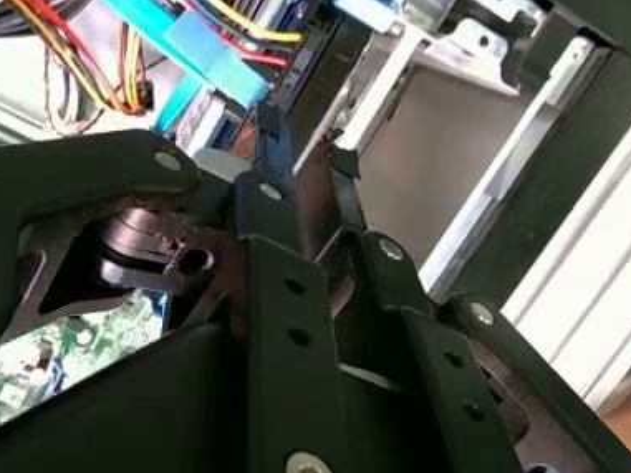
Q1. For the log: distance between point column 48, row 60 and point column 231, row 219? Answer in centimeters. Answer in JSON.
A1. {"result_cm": 24.9}

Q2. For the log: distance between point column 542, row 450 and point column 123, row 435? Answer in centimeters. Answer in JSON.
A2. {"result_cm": 7.1}

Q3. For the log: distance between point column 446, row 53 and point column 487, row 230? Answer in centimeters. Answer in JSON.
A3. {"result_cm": 6.6}

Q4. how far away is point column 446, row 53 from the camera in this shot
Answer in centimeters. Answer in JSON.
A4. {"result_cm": 22.6}

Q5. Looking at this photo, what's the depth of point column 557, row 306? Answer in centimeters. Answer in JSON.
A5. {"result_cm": 43.5}

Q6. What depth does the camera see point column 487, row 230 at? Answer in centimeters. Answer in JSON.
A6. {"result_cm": 20.2}

